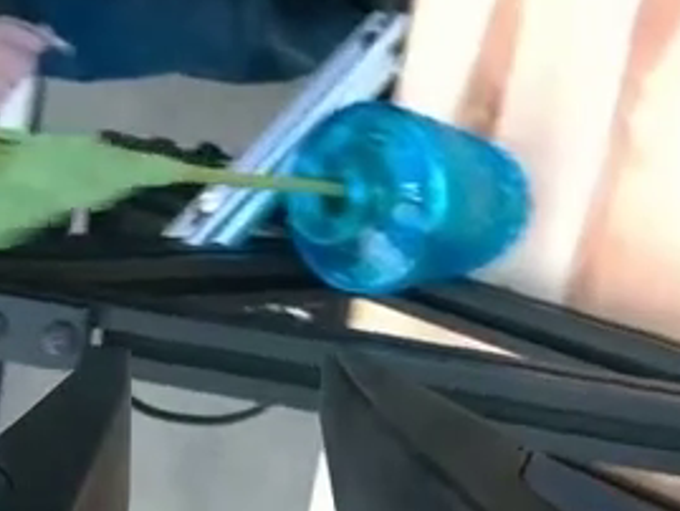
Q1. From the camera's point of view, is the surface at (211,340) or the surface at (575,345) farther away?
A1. Of the surface at (575,345) and the surface at (211,340), the one sitting further away is the surface at (575,345).

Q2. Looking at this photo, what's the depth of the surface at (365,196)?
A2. The estimated depth of the surface at (365,196) from the camera is 30.2cm.

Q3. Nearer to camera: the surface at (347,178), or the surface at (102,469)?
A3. Comparing how far the surface at (347,178) and the surface at (102,469) are from the camera, the nearer is the surface at (102,469).

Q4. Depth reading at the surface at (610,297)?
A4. Looking through the camera, the surface at (610,297) is about 33.3cm away.

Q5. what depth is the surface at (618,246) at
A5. The surface at (618,246) is at a depth of 33.1cm.

